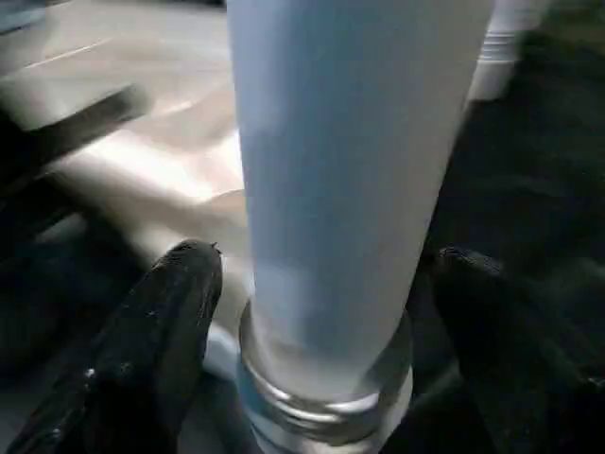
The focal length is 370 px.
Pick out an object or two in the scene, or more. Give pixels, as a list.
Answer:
- leg (351, 170)

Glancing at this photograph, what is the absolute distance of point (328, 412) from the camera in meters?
0.083
